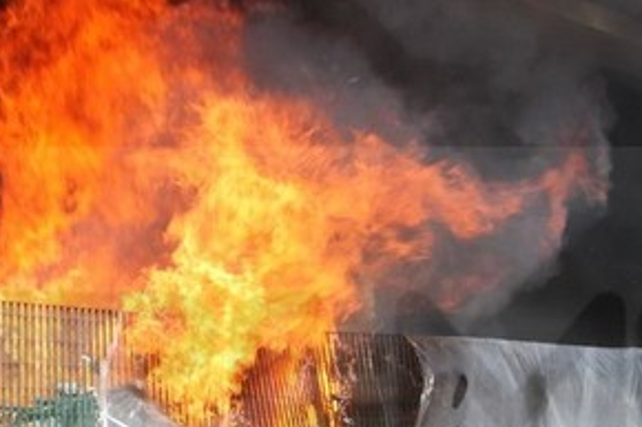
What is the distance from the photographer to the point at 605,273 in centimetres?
2225

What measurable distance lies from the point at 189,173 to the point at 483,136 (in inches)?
176

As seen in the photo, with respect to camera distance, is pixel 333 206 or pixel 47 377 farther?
pixel 333 206

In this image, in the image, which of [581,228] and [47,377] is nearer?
[47,377]

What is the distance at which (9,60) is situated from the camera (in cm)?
1411

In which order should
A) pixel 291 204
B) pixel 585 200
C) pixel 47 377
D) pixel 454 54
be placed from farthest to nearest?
1. pixel 585 200
2. pixel 454 54
3. pixel 291 204
4. pixel 47 377

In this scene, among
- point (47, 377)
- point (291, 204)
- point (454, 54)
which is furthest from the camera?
point (454, 54)

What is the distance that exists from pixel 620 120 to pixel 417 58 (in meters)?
5.57

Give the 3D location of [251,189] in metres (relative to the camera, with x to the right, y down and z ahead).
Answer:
(-0.55, -0.19, 11.72)

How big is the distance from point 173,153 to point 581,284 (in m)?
10.6

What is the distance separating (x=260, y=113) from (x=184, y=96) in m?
0.73

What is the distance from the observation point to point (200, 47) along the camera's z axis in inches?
518

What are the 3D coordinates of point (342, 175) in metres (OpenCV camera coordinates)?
(0.18, -0.32, 12.75)

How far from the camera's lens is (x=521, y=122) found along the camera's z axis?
16.2m

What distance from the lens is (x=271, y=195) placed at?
1173 centimetres

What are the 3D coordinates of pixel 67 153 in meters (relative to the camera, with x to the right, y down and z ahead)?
(-2.36, -0.56, 13.83)

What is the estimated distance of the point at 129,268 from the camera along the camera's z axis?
12687 mm

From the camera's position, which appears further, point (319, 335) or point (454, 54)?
point (454, 54)

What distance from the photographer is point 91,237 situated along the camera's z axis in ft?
44.7

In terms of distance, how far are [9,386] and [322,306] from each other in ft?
11.5

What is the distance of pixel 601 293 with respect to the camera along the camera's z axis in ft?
74.4

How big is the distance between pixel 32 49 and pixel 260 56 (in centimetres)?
222

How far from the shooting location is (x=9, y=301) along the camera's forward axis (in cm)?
766
